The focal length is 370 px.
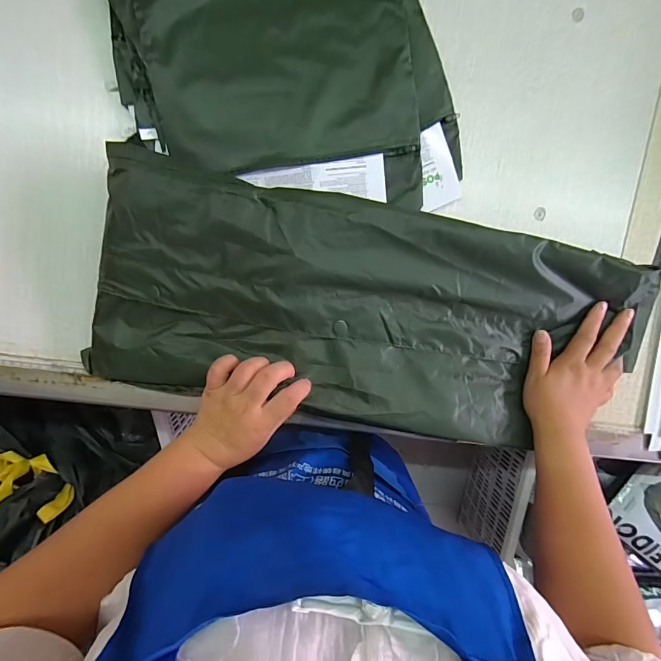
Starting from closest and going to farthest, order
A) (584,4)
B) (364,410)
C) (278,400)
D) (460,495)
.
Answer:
(278,400), (364,410), (584,4), (460,495)

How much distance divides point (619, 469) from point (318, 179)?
961 mm

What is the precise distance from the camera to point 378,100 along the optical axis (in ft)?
1.331

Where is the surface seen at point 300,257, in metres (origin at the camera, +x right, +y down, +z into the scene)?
(-0.029, -0.068, 0.358)

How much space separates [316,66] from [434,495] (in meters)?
1.427

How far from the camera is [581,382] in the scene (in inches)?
16.28

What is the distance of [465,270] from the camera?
390 millimetres

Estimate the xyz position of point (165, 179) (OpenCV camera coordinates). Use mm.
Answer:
(-155, -140, 357)

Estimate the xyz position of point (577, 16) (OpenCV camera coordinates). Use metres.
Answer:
(0.277, -0.350, 0.435)

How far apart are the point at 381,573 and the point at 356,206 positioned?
302 mm

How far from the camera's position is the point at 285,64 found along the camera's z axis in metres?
0.398

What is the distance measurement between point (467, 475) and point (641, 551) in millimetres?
581

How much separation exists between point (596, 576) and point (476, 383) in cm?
21.0

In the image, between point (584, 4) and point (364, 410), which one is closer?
point (364, 410)

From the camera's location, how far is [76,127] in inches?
16.40

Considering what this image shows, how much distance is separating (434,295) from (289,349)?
0.162 m

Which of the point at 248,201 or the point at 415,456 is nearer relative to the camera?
the point at 248,201

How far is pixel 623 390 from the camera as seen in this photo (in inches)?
19.04

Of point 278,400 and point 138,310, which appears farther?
point 138,310

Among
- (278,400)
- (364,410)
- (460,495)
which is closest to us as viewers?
(278,400)

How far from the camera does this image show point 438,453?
1.404m

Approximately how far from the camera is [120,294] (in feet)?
1.276

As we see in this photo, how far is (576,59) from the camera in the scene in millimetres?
439
